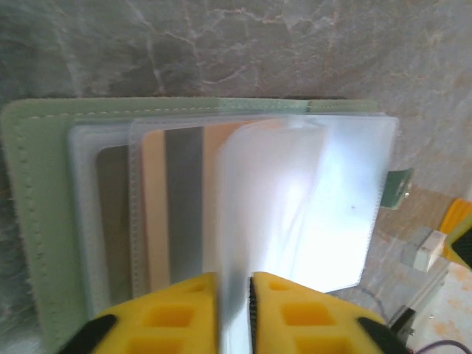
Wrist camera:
Prompt: To point the jaws dead-on at the tan credit card at (153, 206), how much should they move horizontally and vertically in the end effector's frame?
Response: 0.023 metres to the left; 0.030 metres up.

Prompt: Sideways move to line up with the card holder at (37, 221), please.
Response: 0.051 metres to the left.

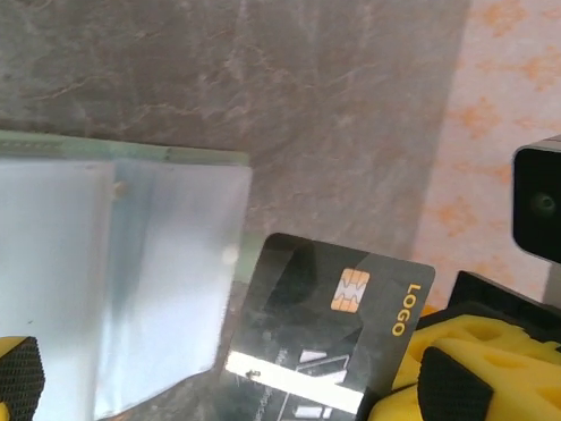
Prompt: To point the jaws dead-on at the card holder at (37, 249), how much should they move horizontally and vertically in the end effector's frame?
Response: 0.052 metres to the left; 0.006 metres up.

Prompt: Sideways move to line up with the dark grey card at (332, 356), please.
Response: 0.027 metres to the right.

